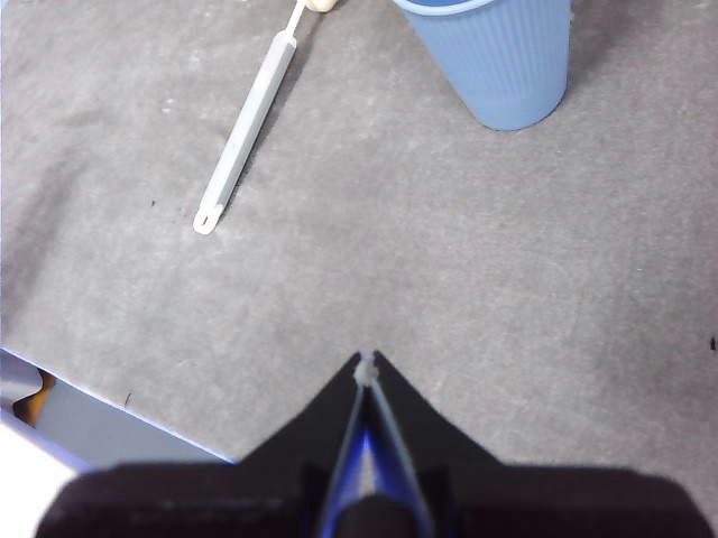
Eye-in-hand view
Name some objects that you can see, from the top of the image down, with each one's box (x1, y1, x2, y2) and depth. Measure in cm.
1. blue plastic cup: [394, 0, 571, 130], 22.4 cm
2. white brush: [193, 0, 338, 234], 37.0 cm

